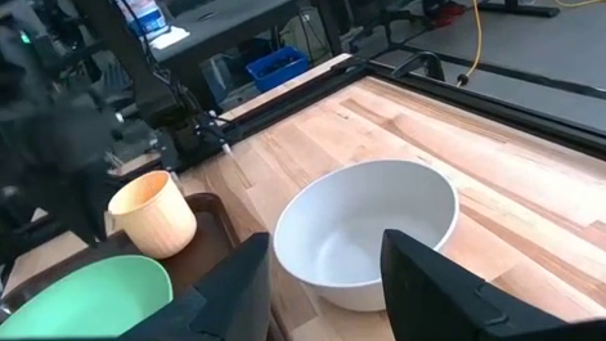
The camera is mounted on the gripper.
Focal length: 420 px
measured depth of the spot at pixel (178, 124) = 74.0 cm
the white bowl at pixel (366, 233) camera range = 45.2 cm
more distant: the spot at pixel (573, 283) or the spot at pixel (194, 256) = the spot at pixel (194, 256)
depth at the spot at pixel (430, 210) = 40.7 cm
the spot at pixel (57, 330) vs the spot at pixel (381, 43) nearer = the spot at pixel (57, 330)
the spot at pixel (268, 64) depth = 359.4 cm
